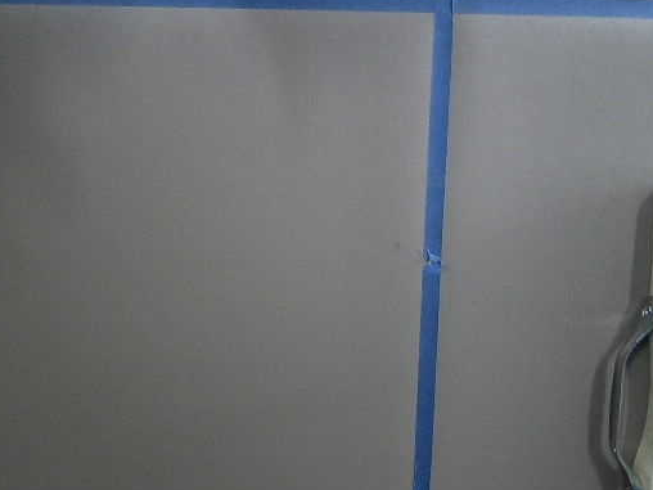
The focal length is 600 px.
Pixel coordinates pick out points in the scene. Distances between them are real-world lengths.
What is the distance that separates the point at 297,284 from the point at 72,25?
0.18 metres

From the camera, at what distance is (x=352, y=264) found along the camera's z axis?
0.32 metres

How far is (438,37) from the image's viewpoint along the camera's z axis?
311 mm

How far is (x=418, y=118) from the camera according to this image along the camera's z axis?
0.32 metres

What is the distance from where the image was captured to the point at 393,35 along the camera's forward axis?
0.31 m

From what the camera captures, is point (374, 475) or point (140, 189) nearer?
point (140, 189)

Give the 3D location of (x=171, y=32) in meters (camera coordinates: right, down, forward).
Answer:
(-0.079, -0.109, 0.302)

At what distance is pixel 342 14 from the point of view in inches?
12.06

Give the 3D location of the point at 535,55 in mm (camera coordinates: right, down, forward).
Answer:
(108, -98, 315)

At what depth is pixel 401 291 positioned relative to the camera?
1.069 ft

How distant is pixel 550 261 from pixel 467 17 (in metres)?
0.14

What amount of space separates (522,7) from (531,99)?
47mm

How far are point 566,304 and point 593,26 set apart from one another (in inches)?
5.76

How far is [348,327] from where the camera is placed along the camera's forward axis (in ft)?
1.07

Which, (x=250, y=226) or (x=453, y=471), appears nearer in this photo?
(x=250, y=226)

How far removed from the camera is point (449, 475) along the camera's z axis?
0.34m

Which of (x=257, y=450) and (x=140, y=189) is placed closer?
(x=140, y=189)

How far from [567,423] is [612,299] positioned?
0.07 metres

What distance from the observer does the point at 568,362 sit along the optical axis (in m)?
0.34

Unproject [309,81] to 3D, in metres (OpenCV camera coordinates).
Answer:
(-0.009, -0.085, 0.309)

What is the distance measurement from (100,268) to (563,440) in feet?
0.89
